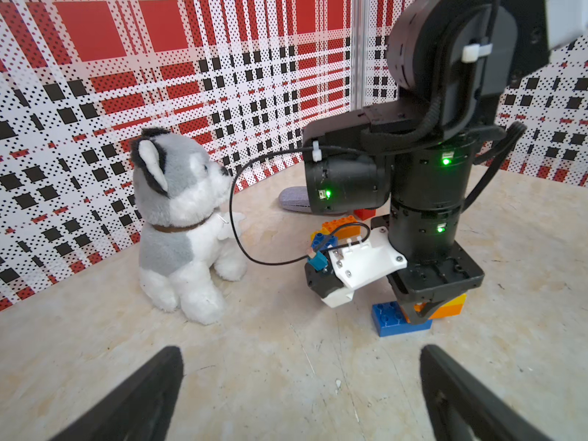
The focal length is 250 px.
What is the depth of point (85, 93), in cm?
41.1
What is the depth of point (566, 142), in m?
0.558
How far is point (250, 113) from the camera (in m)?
0.641
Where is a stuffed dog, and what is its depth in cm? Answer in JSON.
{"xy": [182, 184], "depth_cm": 28.0}
